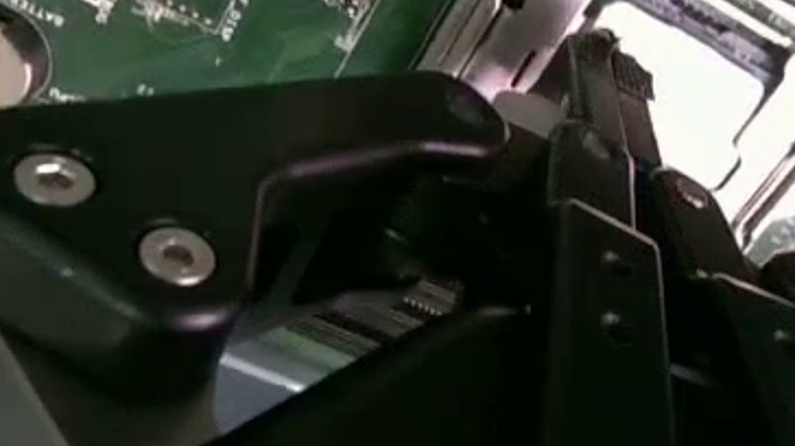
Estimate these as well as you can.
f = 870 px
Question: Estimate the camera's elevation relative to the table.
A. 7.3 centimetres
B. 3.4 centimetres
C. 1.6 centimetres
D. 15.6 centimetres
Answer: D.

